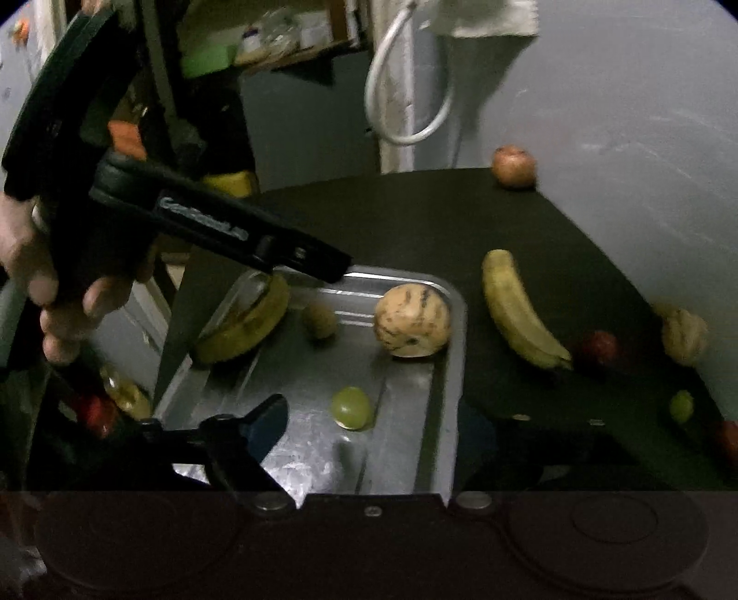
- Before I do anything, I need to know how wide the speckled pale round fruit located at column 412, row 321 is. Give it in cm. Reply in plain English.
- About 5.2 centimetres across.
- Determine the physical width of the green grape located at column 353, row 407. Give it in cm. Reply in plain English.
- That'd be about 2.6 centimetres.
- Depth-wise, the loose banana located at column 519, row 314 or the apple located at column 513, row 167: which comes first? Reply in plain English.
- It's the loose banana.
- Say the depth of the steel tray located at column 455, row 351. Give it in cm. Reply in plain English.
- It's roughly 23.8 centimetres from the lens.
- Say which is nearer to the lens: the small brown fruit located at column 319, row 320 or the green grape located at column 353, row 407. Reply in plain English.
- The green grape sits closer.
